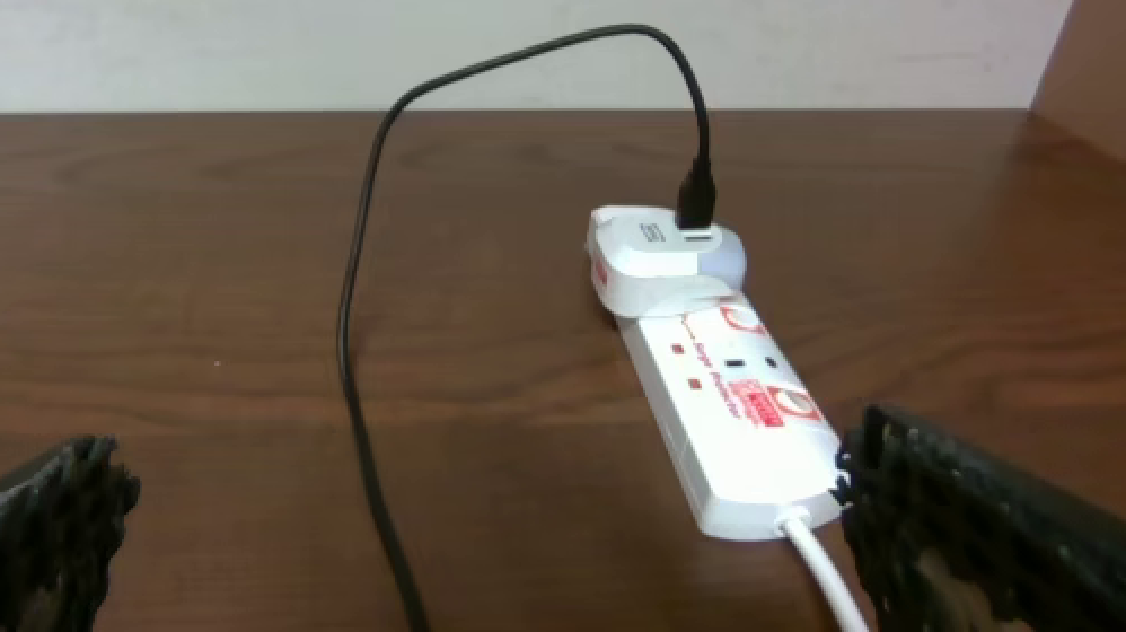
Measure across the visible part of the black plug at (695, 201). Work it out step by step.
True span ≈ 3.4 cm
Endpoints: (693, 228), (701, 156)
Span in pixels = √((701 - 693)² + (228 - 156)²) = 72 px
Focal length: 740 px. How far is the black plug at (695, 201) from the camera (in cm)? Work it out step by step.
Depth = focal length × true span / span in pixels = 740 × 3.4 / 72 = 34.9 cm
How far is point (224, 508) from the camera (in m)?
0.281
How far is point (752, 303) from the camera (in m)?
0.396
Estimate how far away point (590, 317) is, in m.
0.383
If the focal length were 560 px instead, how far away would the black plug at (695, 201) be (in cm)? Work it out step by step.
Depth = focal length × true span / span in pixels = 560 × 3.4 / 72 = 26.4 cm
